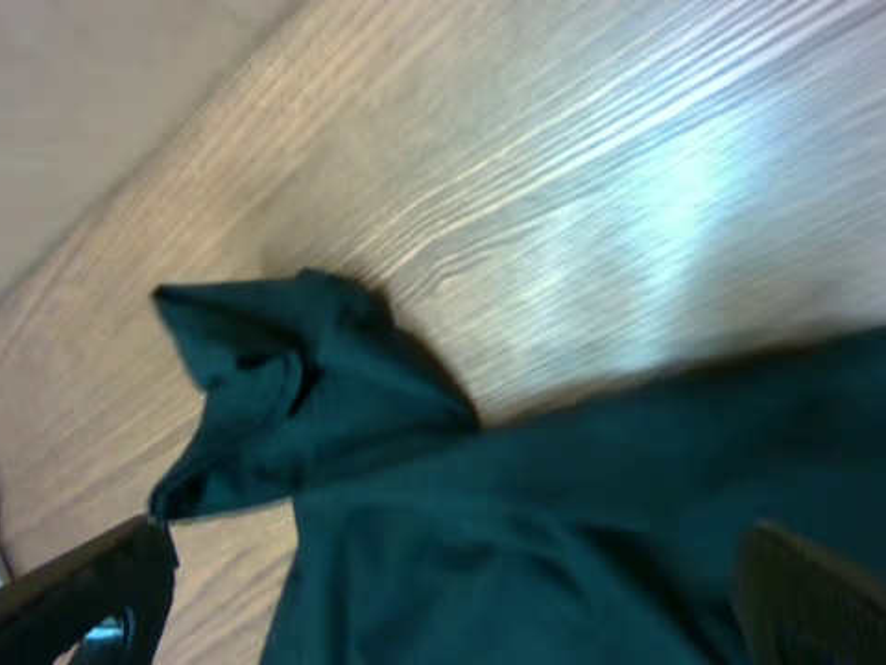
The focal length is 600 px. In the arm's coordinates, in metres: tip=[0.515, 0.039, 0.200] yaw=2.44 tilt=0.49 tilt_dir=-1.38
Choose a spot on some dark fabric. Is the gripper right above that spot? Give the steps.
Dark fabric: pixel (521, 544)
Spot straight below the gripper: (623, 352)
Offset right in the image ~ -0.040 m
Offset up in the image ~ -0.090 m
Image right, in the arm's axes = (cos(yaw), sin(yaw)) = (cos(2.44), sin(2.44)) = (-0.764, 0.645)
Image up, in the arm's axes = (-sin(yaw), cos(yaw)) = (-0.645, -0.764)
Move = offset right * image right + offset up * image up = -0.040 * (-0.764, 0.645) + (-0.090) * (-0.645, -0.764) = (0.089, 0.043) m
New position = tip + move = (0.515, 0.039) + (0.089, 0.043) = (0.604, 0.082) m
Length of the move = sqrt(0.089**2 + 0.043**2) = 0.099 m
Lined up (within 0.02 m)? 0.099 >= 0.02, so no
